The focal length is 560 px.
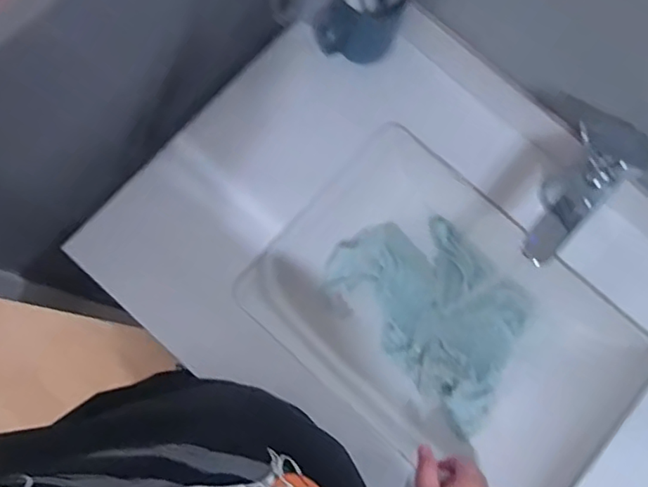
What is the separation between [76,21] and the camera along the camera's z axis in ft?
1.629

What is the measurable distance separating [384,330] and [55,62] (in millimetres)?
500

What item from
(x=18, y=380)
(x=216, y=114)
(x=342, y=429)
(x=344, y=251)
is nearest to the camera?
(x=342, y=429)

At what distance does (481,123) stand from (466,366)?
0.318 m

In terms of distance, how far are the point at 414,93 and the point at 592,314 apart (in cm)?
36.6

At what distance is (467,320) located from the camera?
0.778 metres

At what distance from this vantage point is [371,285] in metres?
0.782

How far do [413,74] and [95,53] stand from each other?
370 mm

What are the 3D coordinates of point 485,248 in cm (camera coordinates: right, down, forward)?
(22.9, 0.6, 79.3)

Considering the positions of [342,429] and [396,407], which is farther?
[396,407]

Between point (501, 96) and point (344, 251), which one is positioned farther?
point (344, 251)

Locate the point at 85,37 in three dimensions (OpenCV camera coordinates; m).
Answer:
(-0.222, -0.191, 0.520)

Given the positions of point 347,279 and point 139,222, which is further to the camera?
point 347,279

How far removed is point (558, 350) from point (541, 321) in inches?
1.80

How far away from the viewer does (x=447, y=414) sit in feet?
2.379

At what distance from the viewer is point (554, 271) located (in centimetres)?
76.8

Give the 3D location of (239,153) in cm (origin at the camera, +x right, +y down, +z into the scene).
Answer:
(-10.4, -11.0, 68.8)

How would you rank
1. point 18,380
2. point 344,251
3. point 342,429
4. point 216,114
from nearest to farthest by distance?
point 342,429, point 216,114, point 344,251, point 18,380

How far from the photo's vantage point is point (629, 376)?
26.25 inches

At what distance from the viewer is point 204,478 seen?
0.326 m

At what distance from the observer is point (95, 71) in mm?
566

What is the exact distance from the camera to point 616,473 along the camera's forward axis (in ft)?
2.047

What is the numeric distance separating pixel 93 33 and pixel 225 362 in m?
0.366
